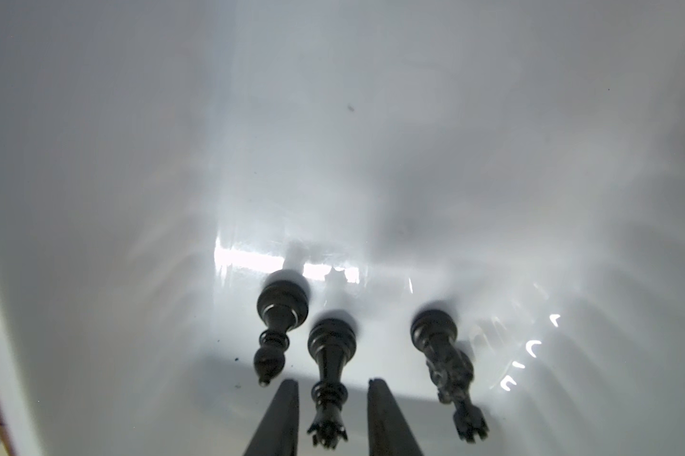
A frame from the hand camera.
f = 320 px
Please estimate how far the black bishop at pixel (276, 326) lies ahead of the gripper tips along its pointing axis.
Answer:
2.4 cm
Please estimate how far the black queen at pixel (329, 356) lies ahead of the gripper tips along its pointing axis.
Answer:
2.4 cm
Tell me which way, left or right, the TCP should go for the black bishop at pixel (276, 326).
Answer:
left
